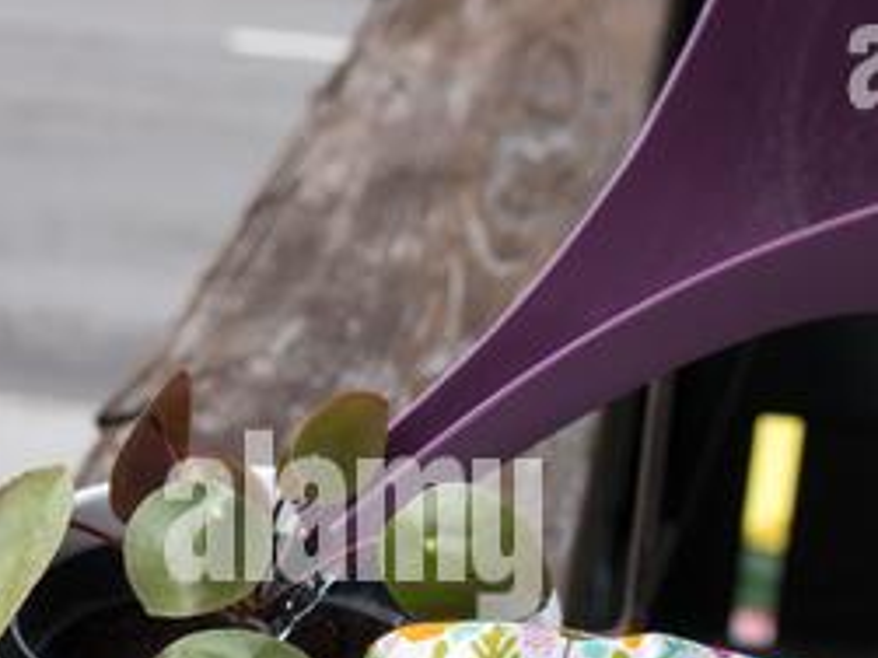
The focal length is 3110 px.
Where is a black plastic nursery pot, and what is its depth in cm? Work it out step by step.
Location: (120, 642)
Endpoints: (8, 631), (393, 628)
Apparent size = sqrt((393 - 8)**2 + (631 - 628)**2) = 385 px
True size ~ 9.2 cm
Depth = focal length * true size / apparent size = 3110 * 9.2 / 385 = 74.3 cm
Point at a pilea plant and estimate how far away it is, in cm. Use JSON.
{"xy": [222, 589], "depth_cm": 68.9}
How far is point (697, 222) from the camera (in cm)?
79.7
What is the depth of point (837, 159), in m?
0.811
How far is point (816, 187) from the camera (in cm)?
81.7
